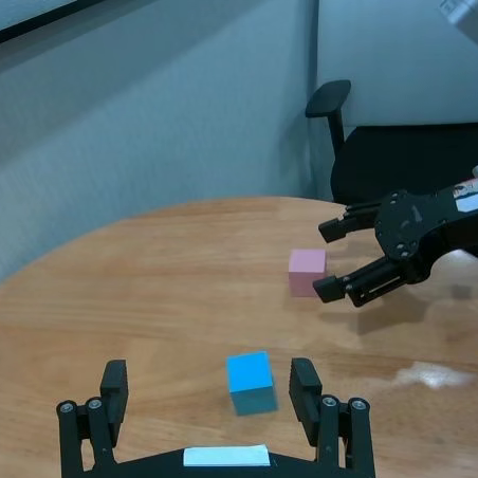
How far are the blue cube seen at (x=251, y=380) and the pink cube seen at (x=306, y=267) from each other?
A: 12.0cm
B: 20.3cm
A

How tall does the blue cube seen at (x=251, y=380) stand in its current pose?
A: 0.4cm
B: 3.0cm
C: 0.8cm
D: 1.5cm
B

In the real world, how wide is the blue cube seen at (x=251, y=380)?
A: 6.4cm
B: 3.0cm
B

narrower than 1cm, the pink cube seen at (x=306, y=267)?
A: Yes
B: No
B

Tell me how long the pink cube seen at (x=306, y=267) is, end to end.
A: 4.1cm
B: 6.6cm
A

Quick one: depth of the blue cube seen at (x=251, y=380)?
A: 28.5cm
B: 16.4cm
A

